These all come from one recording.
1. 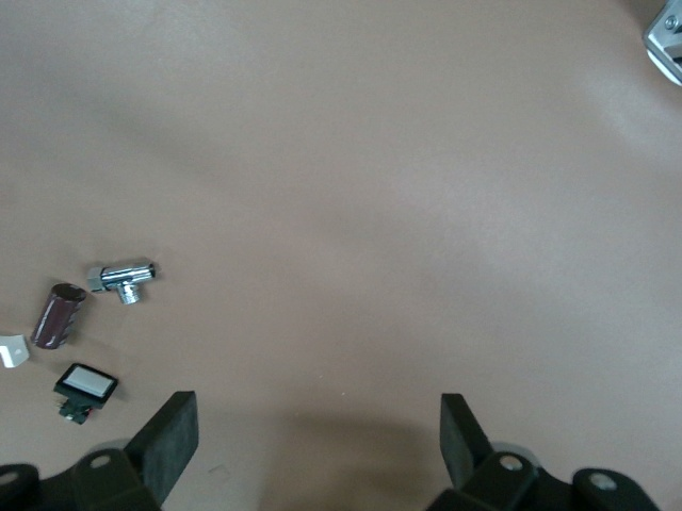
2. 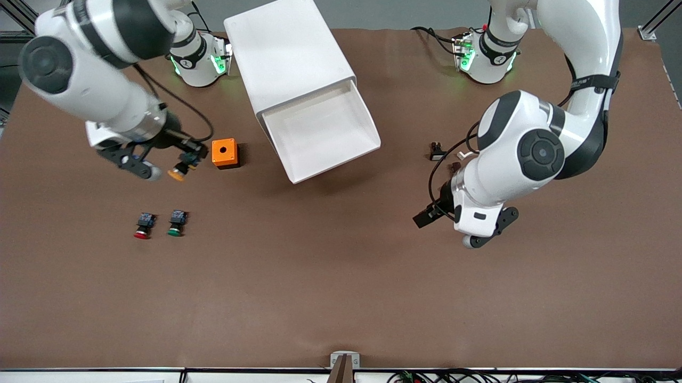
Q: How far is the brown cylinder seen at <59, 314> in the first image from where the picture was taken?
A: 39.2 cm.
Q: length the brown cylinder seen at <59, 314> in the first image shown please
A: That's around 6.7 cm.
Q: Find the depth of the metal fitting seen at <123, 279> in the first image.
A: Maybe 39.4 cm.
